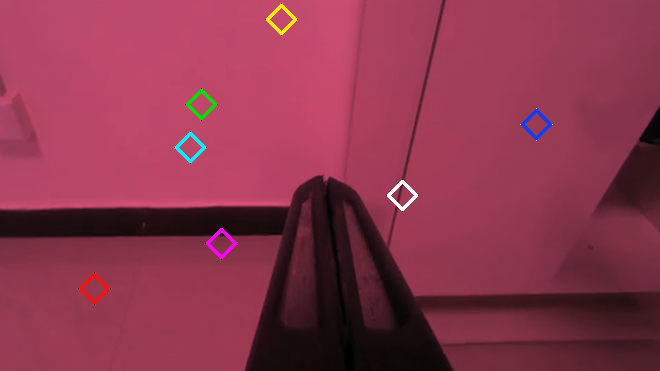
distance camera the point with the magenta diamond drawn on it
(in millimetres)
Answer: 902 millimetres, roughly.
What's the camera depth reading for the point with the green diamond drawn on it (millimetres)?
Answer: Maybe 760 millimetres.
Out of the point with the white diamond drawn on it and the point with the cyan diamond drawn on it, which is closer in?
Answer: The point with the white diamond drawn on it, I think.
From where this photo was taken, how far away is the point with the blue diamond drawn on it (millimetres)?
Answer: It's 528 millimetres away.
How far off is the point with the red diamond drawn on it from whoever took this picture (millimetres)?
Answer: 787 millimetres.
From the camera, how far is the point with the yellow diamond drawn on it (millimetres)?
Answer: Around 701 millimetres.
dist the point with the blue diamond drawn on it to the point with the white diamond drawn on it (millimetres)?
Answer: Looks like 169 millimetres.
